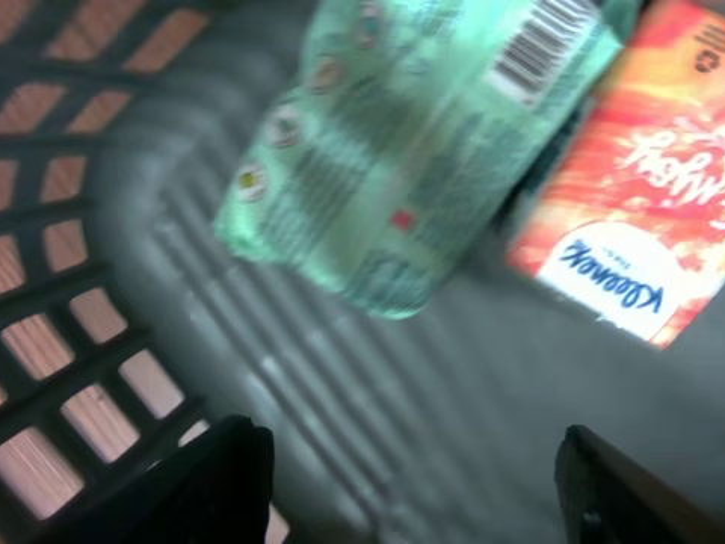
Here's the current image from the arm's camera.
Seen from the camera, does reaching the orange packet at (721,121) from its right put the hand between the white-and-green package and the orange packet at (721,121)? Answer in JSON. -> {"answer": "no"}
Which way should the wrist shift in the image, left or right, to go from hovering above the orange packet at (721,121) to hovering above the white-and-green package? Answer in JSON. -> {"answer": "left"}
